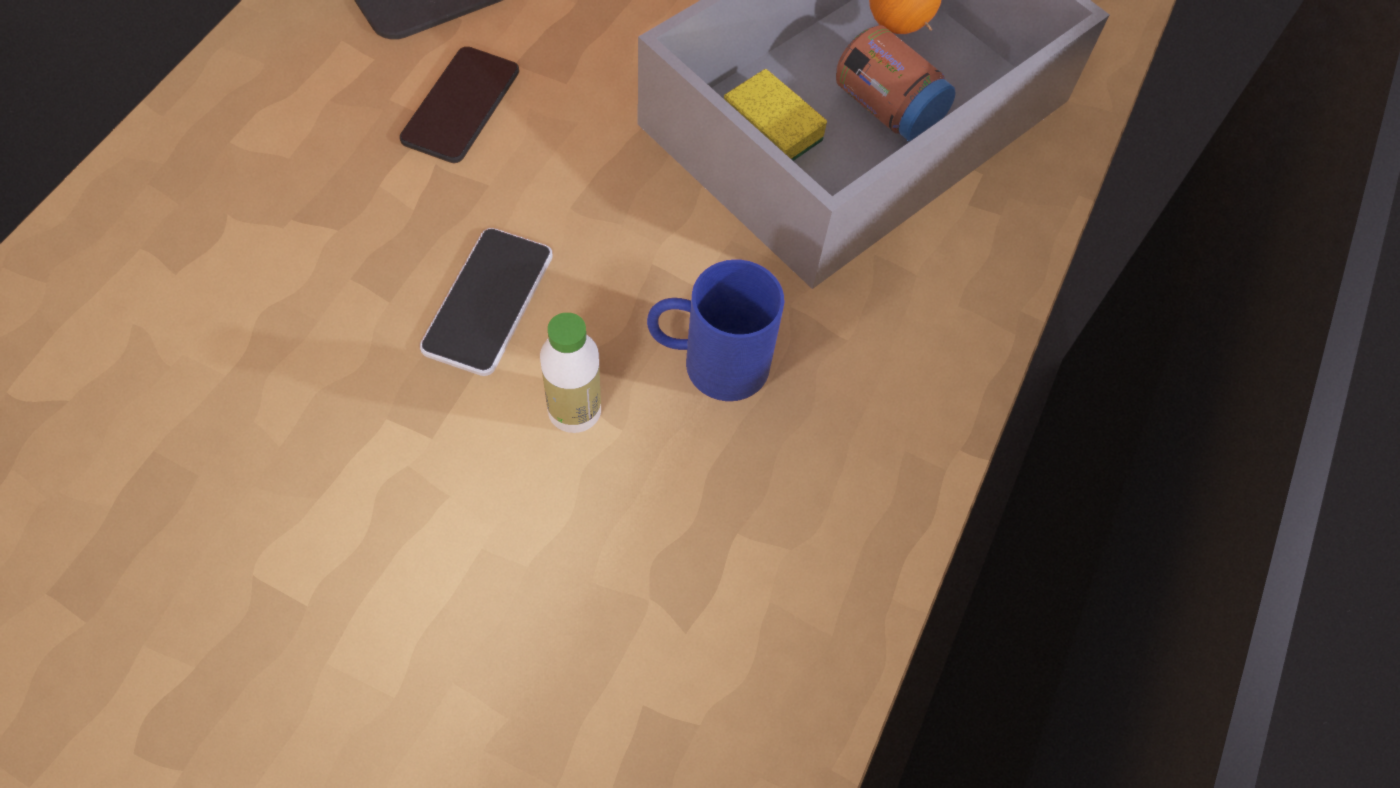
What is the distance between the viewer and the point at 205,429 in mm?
973

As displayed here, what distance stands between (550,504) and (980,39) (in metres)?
0.706

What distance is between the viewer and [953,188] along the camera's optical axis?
1142mm

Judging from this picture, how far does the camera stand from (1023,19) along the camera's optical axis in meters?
1.173

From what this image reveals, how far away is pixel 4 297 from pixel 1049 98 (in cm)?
101.9

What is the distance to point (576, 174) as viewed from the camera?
112.5 cm

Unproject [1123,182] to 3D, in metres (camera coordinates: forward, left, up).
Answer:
(2.330, -0.873, 0.436)

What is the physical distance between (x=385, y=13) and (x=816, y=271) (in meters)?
0.550

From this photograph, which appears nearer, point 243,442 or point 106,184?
point 243,442

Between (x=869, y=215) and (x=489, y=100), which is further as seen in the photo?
(x=489, y=100)

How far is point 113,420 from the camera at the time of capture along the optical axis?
0.972 meters

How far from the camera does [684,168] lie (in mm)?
1135

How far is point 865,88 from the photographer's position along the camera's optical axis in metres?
1.133

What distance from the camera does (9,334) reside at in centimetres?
100.6

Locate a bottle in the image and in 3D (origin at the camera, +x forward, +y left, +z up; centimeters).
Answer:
(571, 374), at (90.3, 10.3, 1.6)

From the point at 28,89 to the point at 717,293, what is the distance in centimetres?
197.1

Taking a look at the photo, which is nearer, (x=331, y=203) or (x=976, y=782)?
(x=331, y=203)

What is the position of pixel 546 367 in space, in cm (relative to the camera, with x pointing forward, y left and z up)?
(90.7, 12.3, 2.1)
